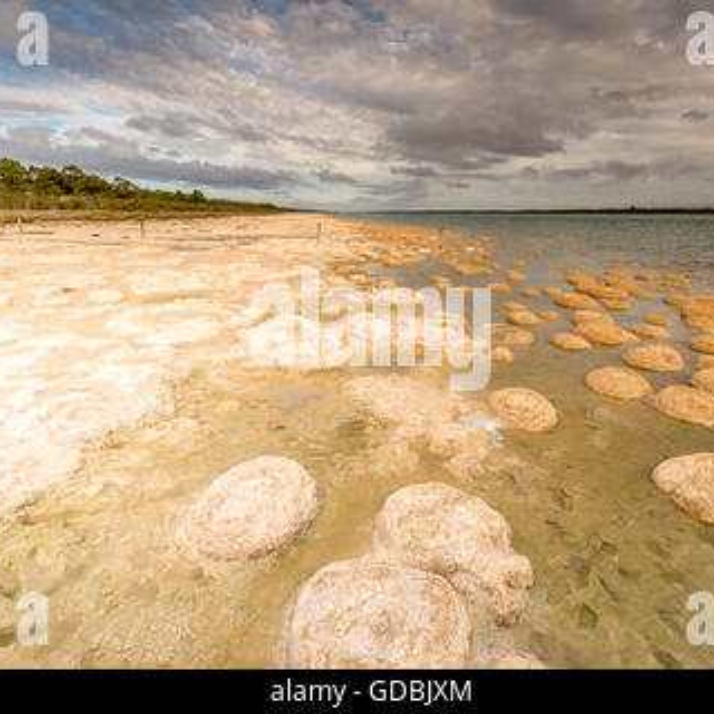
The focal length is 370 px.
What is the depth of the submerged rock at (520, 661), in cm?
245.5
